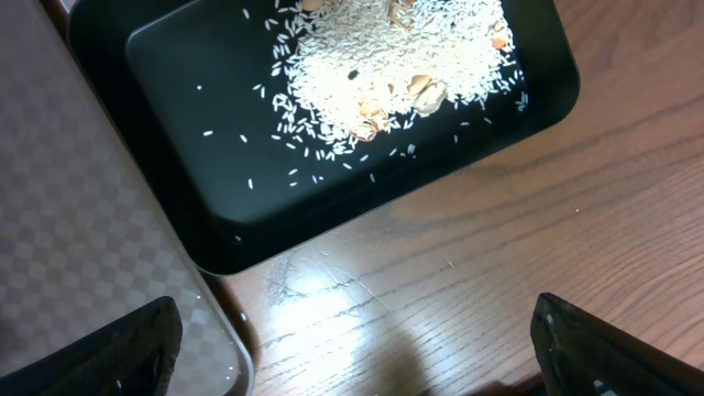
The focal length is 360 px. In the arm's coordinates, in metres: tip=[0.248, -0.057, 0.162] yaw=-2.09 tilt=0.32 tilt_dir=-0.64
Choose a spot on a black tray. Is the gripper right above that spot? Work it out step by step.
Black tray: at (238, 223)
Going straight down, the gripper lands at: (340, 223)
Gap right in the image ≈ -0.076 m
Gap up in the image ≈ -0.006 m
Image right, in the arm's axes = (cos(yaw), sin(yaw)) = (cos(-2.09), sin(-2.09)) = (-0.496, -0.868)
Image up, in the arm's axes = (-sin(yaw), cos(yaw)) = (0.868, -0.496)
Move = gap right × image right + gap up × image up = -0.076 × (-0.496, -0.868) + (-0.006) × (0.868, -0.496) = (0.032, 0.069) m
Goal = tip + move = (0.248, -0.057) + (0.032, 0.069) = (0.280, 0.012) m
Length of the move = √(0.032² + 0.069²) = 0.076 m
Lined up (within 0.02 m)? 0.076 ≥ 0.02, so no
